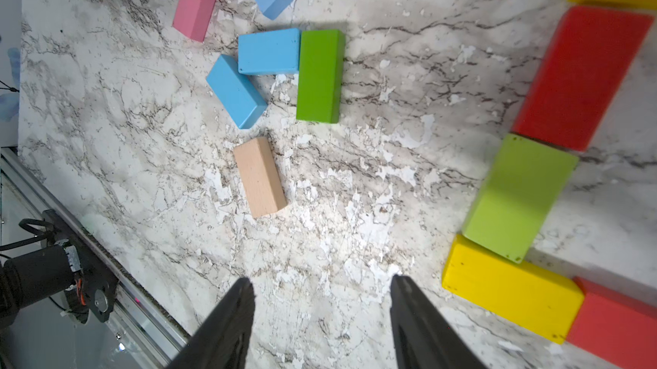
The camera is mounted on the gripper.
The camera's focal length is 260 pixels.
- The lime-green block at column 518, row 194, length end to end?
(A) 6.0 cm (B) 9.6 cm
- A
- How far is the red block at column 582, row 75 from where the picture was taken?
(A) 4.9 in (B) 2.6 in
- A
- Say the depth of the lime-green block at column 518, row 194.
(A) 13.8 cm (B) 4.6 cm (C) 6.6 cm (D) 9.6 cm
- A
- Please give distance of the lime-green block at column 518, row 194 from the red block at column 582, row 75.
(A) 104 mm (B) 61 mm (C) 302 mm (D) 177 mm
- B
